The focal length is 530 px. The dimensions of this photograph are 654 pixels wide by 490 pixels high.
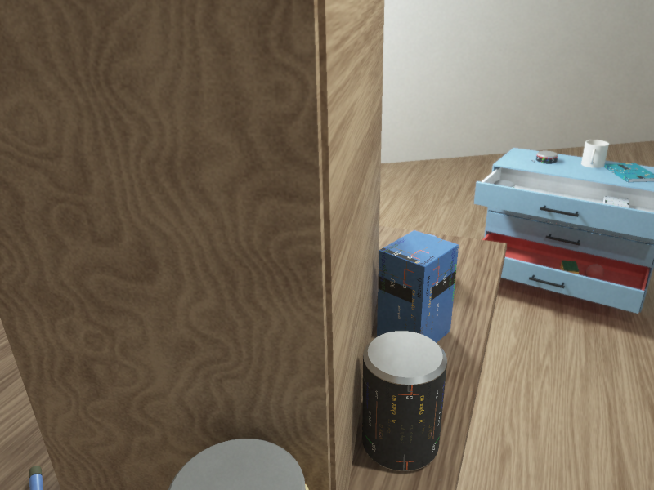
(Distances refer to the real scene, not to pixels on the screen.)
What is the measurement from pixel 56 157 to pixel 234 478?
0.694ft

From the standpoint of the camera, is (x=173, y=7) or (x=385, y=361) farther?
(x=385, y=361)

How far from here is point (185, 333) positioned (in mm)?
331

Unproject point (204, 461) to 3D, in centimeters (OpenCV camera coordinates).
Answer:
(-7.6, 13.6, 33.4)

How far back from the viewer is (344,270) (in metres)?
0.37

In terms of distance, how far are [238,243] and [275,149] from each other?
5.9 centimetres

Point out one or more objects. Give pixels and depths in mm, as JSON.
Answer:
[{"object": "box", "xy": [417, 285], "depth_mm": 601}, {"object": "can", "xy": [402, 399], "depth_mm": 451}]

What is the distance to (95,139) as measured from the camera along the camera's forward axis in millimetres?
282

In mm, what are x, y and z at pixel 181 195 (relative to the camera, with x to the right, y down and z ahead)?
(-78, -27, 288)

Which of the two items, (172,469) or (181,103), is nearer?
(181,103)

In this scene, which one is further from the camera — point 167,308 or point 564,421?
point 564,421

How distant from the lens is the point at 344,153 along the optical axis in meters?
0.33

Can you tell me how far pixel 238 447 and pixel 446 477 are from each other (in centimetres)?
23.4

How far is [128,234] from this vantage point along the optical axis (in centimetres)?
30.5

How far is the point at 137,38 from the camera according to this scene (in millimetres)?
254

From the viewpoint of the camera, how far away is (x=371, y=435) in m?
0.49

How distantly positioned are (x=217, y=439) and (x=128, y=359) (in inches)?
3.26

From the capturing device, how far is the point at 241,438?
0.35 metres
